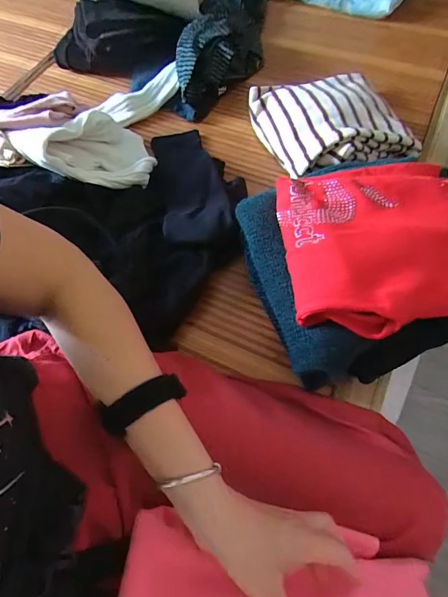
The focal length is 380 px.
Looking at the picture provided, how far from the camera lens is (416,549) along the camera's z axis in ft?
1.246

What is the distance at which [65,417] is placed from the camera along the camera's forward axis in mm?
373

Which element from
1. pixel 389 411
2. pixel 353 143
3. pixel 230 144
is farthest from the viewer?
pixel 230 144

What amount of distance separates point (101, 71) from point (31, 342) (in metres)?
0.650

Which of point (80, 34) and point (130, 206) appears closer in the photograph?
point (130, 206)

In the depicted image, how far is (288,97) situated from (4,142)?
47.1 centimetres

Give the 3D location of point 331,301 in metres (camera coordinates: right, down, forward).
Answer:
(0.110, 0.003, 0.388)

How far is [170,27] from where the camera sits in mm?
807

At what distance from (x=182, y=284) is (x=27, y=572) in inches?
14.00

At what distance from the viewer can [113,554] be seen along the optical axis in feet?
1.126

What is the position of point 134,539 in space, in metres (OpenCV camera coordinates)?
(-0.078, 0.209, 0.326)

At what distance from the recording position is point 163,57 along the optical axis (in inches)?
29.66

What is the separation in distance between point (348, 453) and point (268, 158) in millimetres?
508

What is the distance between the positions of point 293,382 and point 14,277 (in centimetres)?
36.7

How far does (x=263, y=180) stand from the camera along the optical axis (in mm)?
670

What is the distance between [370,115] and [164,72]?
16.41 inches

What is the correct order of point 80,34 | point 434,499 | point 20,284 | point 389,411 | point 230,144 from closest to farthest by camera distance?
point 20,284 → point 434,499 → point 389,411 → point 230,144 → point 80,34

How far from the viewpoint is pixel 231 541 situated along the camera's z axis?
0.902 ft

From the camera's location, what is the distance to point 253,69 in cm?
80.1

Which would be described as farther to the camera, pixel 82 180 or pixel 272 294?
pixel 82 180

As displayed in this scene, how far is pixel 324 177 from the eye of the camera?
50.0cm

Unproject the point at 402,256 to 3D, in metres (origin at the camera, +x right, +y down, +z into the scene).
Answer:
(0.199, -0.047, 0.420)

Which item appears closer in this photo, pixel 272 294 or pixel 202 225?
pixel 272 294
